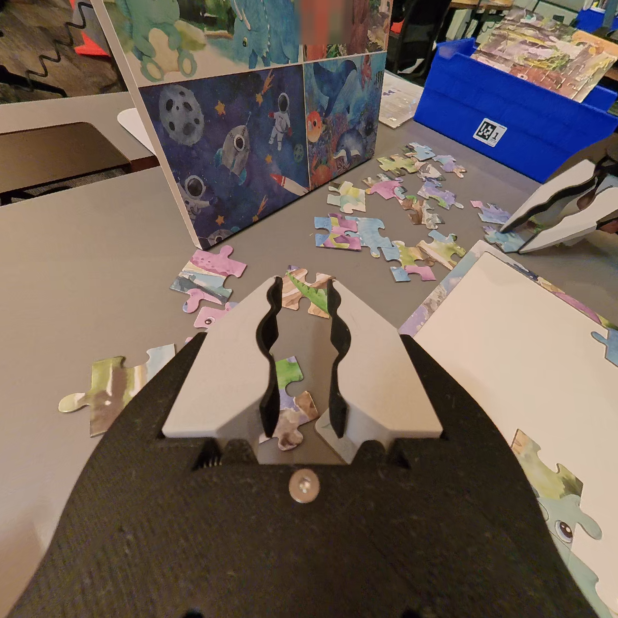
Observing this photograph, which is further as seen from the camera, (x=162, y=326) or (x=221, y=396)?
(x=162, y=326)

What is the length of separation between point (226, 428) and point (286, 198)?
26.0 centimetres

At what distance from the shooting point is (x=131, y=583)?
0.039 metres

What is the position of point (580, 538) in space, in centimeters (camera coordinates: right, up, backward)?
(16.5, -13.9, -15.7)

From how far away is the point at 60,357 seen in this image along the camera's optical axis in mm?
162

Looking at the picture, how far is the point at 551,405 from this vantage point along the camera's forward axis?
0.672 feet

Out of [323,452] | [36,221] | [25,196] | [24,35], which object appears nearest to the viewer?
[323,452]

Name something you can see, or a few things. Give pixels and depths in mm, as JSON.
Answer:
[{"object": "puzzle tray", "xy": [501, 334], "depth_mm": 237}, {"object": "blue bin", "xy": [495, 97], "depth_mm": 406}, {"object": "puzzle box", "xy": [240, 134], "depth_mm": 208}, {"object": "grey desk", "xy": [83, 267], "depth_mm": 199}]

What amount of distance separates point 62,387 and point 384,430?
187mm

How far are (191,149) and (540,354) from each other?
0.332 m

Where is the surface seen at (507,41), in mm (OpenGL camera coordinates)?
(382, 515, -499)

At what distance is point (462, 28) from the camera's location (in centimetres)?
342.5

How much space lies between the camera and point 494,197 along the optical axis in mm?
382

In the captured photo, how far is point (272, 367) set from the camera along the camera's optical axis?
3.18 inches

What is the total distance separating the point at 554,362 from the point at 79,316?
0.381 m

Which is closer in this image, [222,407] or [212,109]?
[222,407]

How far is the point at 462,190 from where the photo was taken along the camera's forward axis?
1.237 ft

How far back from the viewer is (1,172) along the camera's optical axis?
0.237 metres
